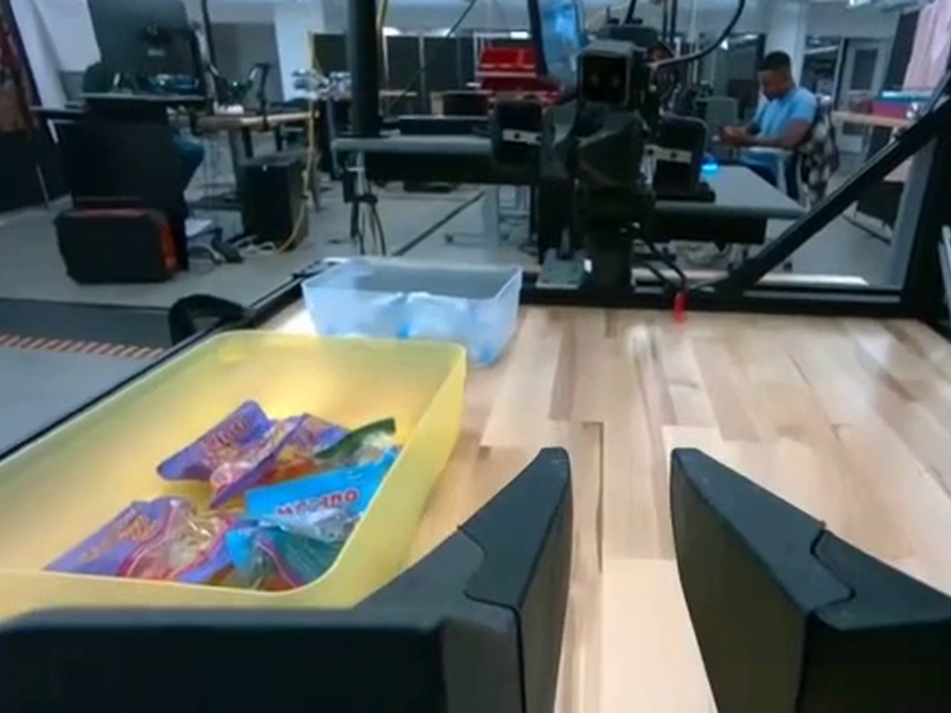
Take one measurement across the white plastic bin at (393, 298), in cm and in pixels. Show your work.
Physical size ≈ 19.0 cm
Edge pixels: (306, 302), (516, 317)
Size in pixels = √((516 - 306)² + (317 - 302)²) = 211 px
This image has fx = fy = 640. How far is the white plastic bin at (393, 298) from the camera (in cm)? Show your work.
Distance = focal length · physical size / size in pixels = 640 · 19.0 / 211 = 57.6 cm
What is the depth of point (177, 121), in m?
4.111
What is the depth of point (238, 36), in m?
4.580
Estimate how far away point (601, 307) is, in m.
0.742
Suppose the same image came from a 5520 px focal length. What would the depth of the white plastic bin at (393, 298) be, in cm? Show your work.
Distance = focal length · physical size / size in pixels = 5520 · 19.0 / 211 = 497.1 cm
